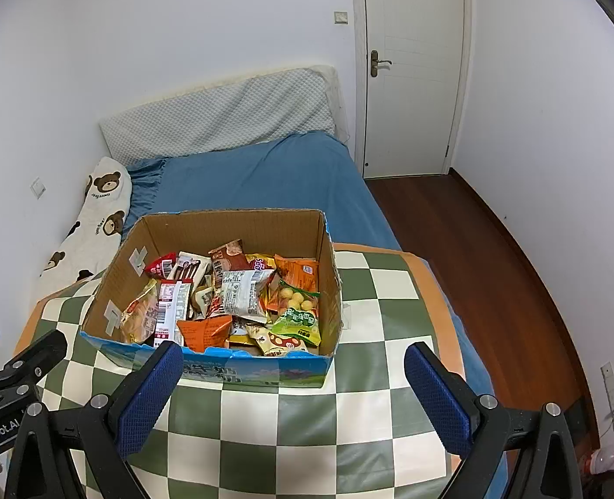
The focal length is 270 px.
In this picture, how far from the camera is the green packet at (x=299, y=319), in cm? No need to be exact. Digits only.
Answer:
35
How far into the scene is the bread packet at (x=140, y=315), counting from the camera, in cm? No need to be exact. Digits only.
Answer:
34
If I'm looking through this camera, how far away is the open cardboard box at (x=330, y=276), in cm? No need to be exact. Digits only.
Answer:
36
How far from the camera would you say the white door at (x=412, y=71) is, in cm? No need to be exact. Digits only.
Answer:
142
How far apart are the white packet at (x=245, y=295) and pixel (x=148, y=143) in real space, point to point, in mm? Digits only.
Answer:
1564
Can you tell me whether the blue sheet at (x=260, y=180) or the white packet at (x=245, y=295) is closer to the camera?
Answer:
white packet
